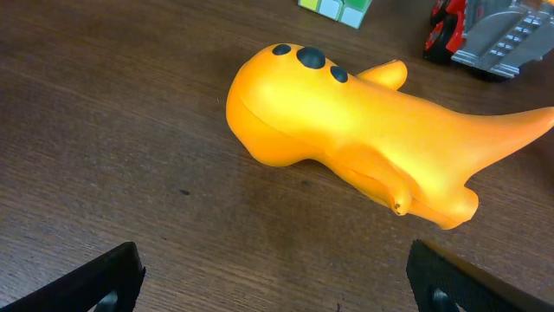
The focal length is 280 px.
Pick whichever of the yellow toy animal at pixel column 404, row 147 and the multicoloured block at pixel column 351, row 14 is closer to the fingertips. Answer in JSON. -> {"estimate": "yellow toy animal"}
